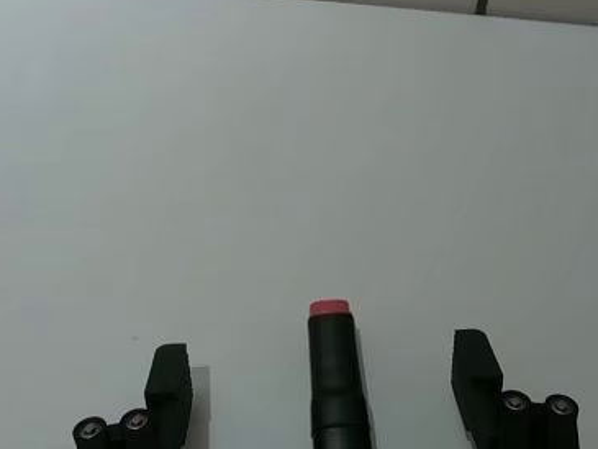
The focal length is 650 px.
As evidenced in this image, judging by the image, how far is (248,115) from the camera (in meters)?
0.267

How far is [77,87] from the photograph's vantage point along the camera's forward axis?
282 millimetres

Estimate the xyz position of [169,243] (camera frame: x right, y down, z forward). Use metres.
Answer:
(-0.047, 0.006, 0.237)

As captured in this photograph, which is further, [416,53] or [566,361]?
[416,53]

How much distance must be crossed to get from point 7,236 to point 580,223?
0.212 m

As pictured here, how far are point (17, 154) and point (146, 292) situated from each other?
0.092 m

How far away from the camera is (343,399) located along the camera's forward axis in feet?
0.575

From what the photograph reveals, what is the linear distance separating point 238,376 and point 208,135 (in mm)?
103

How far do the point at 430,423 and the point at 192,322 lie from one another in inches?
3.22

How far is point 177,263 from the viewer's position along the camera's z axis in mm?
232

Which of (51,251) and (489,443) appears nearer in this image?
(489,443)

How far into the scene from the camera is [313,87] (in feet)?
0.895

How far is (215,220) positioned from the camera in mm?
242

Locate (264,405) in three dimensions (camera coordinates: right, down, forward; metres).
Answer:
(-0.010, 0.055, 0.203)

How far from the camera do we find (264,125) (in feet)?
0.867

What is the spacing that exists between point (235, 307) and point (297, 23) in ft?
0.467

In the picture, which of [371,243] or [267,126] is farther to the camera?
[267,126]

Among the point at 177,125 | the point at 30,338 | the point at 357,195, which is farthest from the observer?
the point at 177,125

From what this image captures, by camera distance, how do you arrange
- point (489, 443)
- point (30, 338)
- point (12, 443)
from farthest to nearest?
1. point (30, 338)
2. point (12, 443)
3. point (489, 443)

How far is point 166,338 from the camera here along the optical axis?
0.215 m

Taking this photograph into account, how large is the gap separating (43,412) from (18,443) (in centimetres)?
1.1

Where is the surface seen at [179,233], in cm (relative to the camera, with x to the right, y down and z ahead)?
(-4.4, 0.3, 23.9)

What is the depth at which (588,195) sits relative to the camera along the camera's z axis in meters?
0.238
